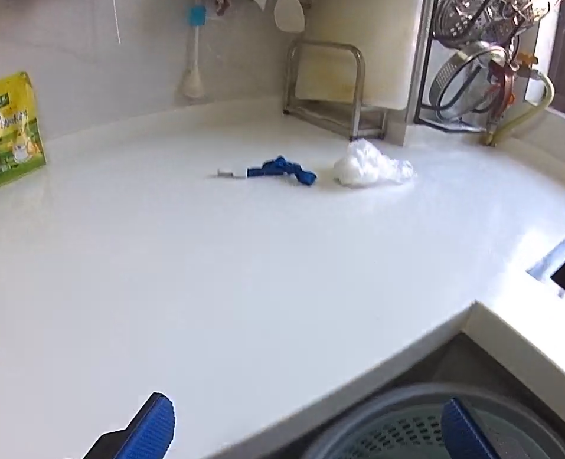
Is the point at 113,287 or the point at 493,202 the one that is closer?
the point at 113,287

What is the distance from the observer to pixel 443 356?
322mm

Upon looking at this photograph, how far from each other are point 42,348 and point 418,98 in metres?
0.640

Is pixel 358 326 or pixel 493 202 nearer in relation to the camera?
pixel 358 326

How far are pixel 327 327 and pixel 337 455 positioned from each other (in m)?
0.110

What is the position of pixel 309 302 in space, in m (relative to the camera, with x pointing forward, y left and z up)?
(0.253, -0.019, -0.052)

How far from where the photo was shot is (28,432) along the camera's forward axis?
0.483ft

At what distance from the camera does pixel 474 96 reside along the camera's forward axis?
2.003 feet

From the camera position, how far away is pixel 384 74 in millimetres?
517

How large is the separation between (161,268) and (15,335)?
133 mm

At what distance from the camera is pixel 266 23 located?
640mm

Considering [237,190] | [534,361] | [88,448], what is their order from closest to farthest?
[88,448] → [534,361] → [237,190]

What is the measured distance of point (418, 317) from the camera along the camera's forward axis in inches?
9.63

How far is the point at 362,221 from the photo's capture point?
1.183ft

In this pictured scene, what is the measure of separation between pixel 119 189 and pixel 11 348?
0.846 feet

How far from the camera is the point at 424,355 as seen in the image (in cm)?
25.1

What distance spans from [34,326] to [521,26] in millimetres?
843

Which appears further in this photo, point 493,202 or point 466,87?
point 466,87

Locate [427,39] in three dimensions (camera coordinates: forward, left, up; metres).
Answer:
(0.533, -0.238, 0.342)

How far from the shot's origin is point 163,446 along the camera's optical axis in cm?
9.2

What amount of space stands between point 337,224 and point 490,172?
391 millimetres

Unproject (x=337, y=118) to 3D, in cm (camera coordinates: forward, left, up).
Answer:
(64.7, -9.8, 20.9)

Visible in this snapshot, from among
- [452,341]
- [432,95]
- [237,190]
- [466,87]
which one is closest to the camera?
[452,341]
